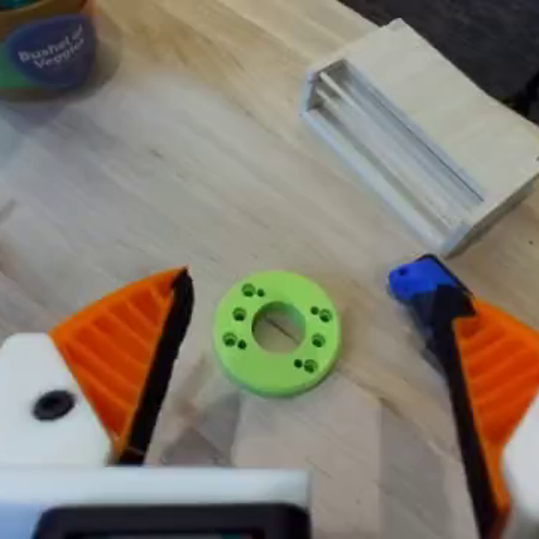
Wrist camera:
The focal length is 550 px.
(1) Would a 60 millimetres slot accommodate the lime-green disc widthwise?
Solution: No.
(2) I'm trying to figure out if the lime-green disc or the slotted wooden box is closer to the camera. Which?
Solution: lime-green disc
(3) Need depth of the bucket from the camera. Report lengths in millimeters.
Solution: 391
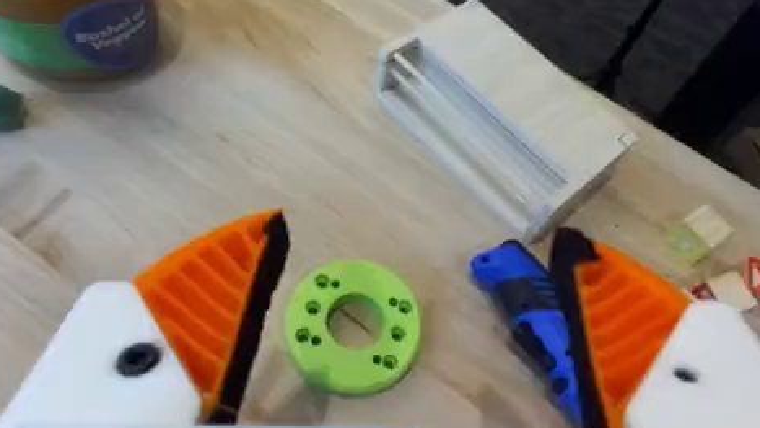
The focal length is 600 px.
(4) Need depth of the bucket from the camera. Report lengths in millimeters.
Solution: 406
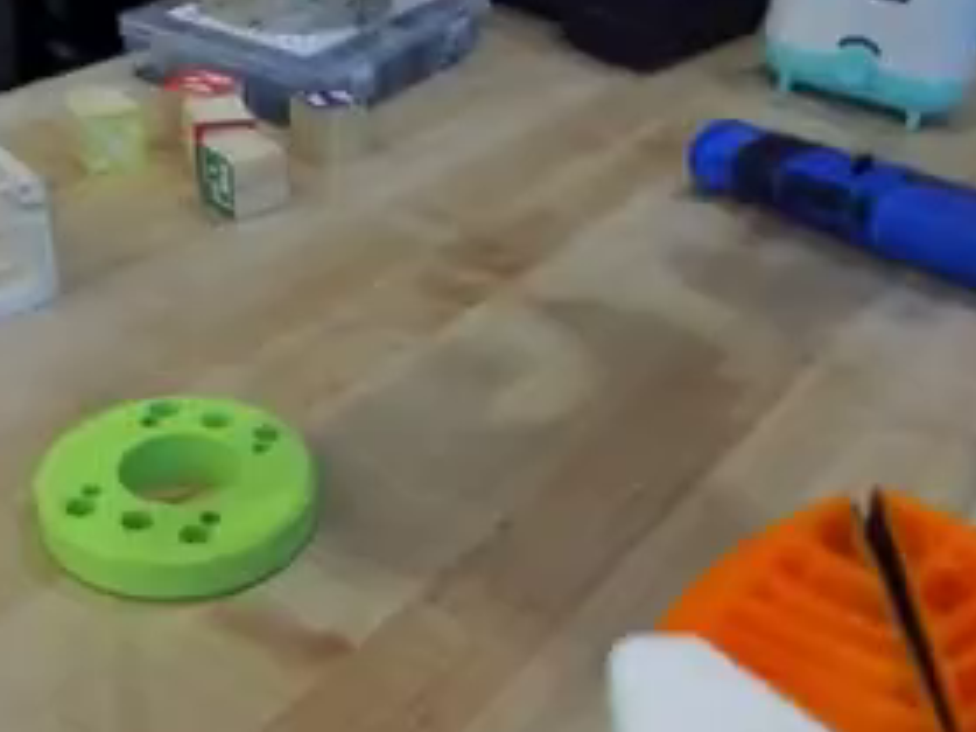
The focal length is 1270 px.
(5) Need depth of the lime-green round disc from the camera. Report lengths in millimeters.
Solution: 435
